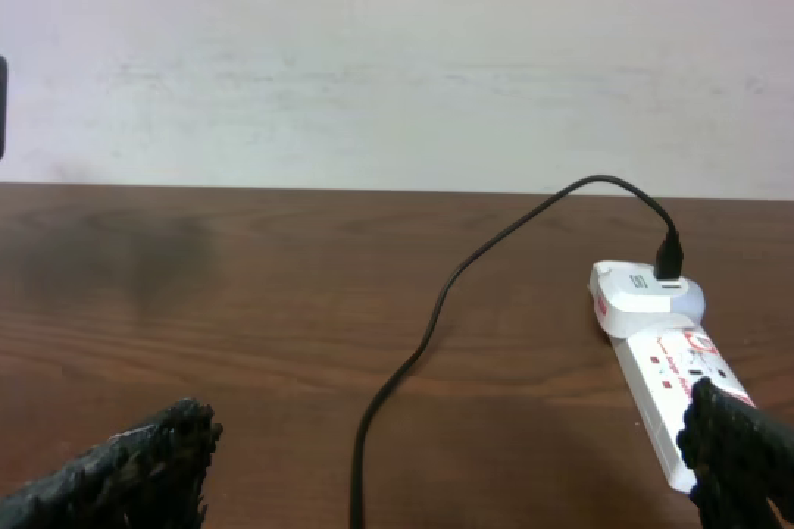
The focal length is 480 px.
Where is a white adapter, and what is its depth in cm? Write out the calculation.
Location: (649, 309)
Edge pixels: (628, 383), (713, 346)
Size in pixels = sqrt((713 - 628)**2 + (383 - 346)**2) = 93 px
Actual size ~ 6.5 cm
Distance = focal length * actual size / size in pixels = 480 * 6.5 / 93 = 33.5 cm
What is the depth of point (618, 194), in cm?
61.4
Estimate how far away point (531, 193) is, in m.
0.62
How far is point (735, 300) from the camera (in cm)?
41.7
